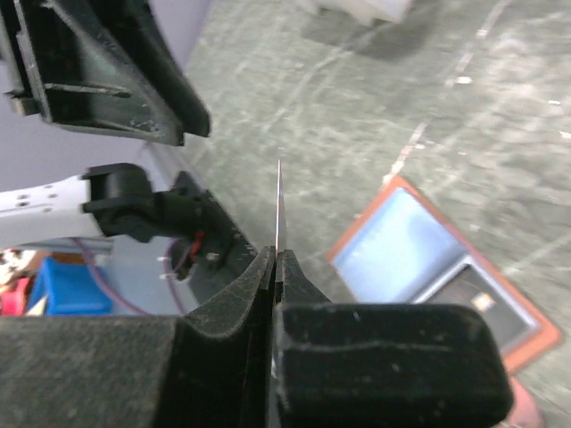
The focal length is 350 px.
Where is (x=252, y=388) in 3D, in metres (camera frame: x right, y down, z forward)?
(-0.007, 0.031, 0.062)

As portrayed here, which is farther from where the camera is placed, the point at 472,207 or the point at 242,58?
the point at 242,58

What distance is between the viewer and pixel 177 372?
33mm

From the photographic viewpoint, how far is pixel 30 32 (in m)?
0.18

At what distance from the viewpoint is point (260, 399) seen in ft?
0.24

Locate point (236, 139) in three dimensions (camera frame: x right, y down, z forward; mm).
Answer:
(-77, -101, 492)

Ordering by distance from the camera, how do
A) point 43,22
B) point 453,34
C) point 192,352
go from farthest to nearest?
point 453,34 → point 43,22 → point 192,352

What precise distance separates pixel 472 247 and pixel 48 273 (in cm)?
76.5

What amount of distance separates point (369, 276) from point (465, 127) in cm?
14.0

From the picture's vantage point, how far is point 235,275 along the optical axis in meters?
0.44

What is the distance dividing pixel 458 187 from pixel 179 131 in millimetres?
204

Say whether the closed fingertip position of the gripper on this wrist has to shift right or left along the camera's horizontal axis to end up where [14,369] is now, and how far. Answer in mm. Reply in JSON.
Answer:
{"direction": "left", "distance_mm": 21}

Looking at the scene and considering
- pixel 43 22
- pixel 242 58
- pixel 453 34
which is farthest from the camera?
pixel 242 58

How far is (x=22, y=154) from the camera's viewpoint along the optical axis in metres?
0.62

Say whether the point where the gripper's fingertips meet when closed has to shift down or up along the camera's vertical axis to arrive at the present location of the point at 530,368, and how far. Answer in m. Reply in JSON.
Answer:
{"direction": "down", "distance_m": 0.082}

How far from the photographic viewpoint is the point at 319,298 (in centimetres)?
8.8

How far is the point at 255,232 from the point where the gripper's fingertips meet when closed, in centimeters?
28.4

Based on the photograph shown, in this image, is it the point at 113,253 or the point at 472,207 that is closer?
the point at 472,207

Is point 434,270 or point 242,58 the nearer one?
point 434,270

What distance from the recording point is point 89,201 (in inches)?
15.44

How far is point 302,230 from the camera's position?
1.231 feet

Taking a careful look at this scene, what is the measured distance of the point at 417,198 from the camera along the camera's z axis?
0.29 meters

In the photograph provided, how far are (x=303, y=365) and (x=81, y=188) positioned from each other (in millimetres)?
444

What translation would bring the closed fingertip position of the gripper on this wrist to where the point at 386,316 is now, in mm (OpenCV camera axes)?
(12, -7, -116)

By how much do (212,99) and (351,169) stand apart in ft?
1.04

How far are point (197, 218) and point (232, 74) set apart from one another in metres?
0.22

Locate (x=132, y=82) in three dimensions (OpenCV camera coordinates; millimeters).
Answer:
(-85, -69, 185)
